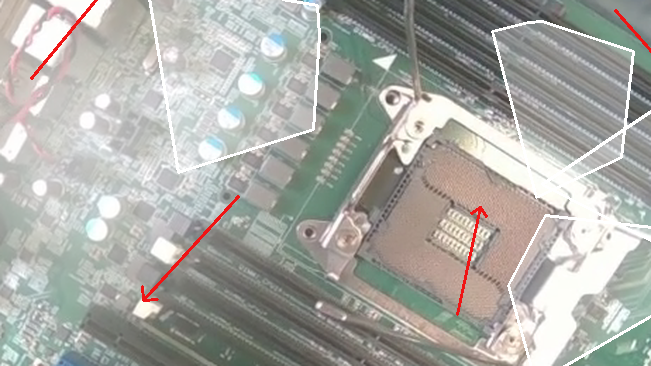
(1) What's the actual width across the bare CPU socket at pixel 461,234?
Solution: To grasp the bare CPU socket at pixel 461,234, the gripper must open about 5.8 cm.
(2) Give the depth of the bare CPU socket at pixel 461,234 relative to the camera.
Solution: The z-distance from the camera to the bare CPU socket at pixel 461,234 is 20.1 cm.
